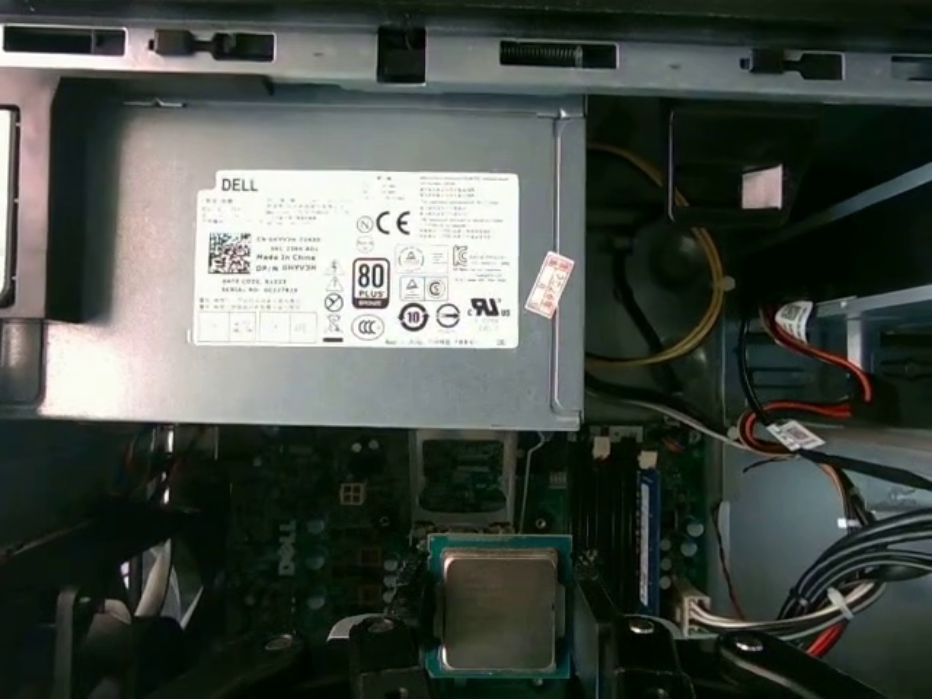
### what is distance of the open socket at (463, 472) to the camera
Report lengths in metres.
0.278 m, roughly.

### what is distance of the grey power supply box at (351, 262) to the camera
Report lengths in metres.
0.139 m, roughly.

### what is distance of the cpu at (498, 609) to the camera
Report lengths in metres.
0.147 m, roughly.

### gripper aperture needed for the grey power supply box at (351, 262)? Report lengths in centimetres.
Close to 8.0 cm.

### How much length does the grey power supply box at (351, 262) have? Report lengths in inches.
It measures roughly 4.7 in.

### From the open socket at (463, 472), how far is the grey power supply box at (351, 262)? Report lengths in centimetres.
About 16.2 cm apart.

